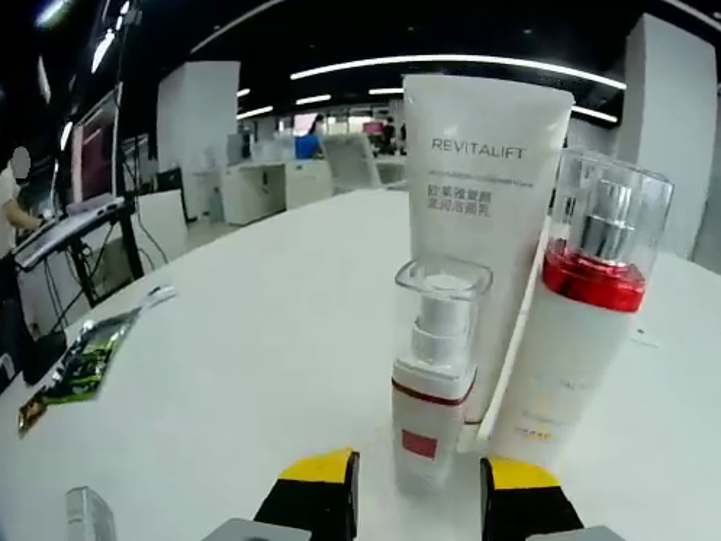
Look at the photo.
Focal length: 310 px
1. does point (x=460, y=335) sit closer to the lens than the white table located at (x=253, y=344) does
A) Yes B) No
A) Yes
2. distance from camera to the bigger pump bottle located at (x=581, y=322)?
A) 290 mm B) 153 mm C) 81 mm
C) 81 mm
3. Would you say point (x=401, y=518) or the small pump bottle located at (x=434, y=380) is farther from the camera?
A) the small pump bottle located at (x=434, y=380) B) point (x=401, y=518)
B) point (x=401, y=518)
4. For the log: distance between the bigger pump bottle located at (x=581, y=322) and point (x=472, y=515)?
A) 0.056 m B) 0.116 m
B) 0.116 m
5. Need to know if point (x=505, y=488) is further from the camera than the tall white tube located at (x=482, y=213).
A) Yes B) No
B) No
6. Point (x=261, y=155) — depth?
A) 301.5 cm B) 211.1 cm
A) 301.5 cm
